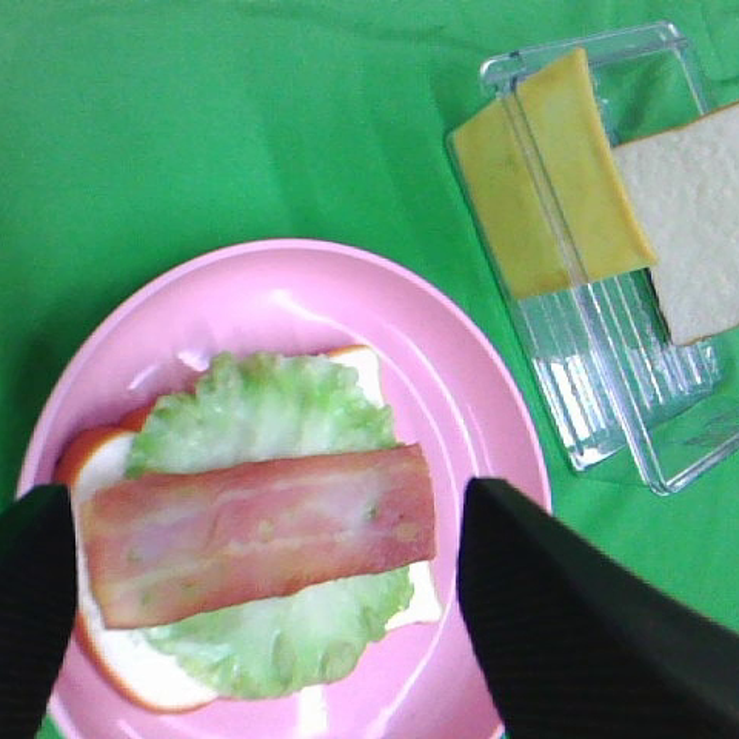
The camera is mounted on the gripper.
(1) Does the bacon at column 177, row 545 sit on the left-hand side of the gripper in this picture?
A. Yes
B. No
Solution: A
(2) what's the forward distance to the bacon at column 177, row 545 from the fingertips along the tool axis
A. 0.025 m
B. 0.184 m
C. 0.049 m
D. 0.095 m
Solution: D
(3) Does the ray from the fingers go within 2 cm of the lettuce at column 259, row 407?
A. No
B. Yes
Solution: A
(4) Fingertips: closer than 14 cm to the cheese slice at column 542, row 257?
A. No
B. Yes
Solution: A
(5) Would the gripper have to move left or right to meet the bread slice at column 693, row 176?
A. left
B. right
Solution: B
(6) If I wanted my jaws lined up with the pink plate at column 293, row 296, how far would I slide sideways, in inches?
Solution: 0.5 in right.
